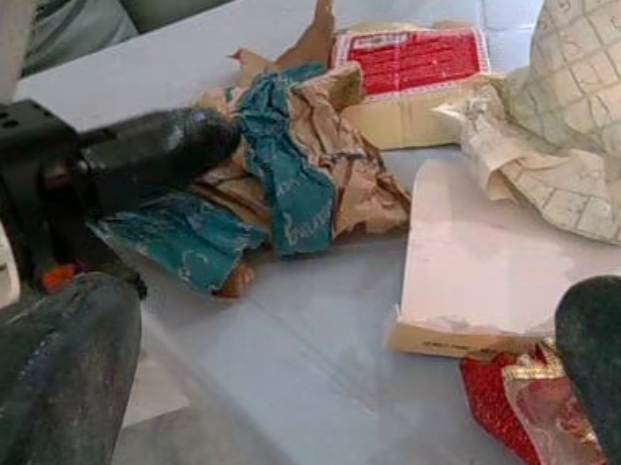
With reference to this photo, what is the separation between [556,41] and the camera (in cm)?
26.1

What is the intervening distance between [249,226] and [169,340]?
0.180 ft

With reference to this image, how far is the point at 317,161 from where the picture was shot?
26.9 cm

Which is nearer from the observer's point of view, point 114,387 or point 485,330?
point 114,387

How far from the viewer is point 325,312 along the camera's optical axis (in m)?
0.246

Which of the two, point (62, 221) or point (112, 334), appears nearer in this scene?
point (112, 334)

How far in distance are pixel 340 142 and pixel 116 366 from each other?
20.1cm

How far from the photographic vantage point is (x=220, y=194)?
0.278 meters

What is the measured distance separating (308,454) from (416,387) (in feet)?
0.136

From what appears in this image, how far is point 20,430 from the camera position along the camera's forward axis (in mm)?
62

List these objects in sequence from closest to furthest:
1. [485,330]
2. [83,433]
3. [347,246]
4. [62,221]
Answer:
1. [83,433]
2. [485,330]
3. [62,221]
4. [347,246]

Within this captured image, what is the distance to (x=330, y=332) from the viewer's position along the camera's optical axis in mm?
238

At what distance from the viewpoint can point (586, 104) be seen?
248 millimetres

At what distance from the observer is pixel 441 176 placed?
0.282 m

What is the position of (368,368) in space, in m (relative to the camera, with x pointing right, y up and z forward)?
(0.019, -0.046, 0.222)

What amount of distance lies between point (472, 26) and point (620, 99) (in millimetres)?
240

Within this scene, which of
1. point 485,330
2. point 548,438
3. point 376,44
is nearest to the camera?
point 548,438

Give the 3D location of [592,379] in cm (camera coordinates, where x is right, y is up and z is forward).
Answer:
(4.0, -2.1, 9.4)

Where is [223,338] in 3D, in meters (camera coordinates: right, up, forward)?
(-0.033, -0.040, 0.243)

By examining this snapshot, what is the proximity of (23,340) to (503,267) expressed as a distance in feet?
0.621

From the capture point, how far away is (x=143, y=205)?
0.266 metres

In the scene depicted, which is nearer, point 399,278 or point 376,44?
point 399,278

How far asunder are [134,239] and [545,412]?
0.169m
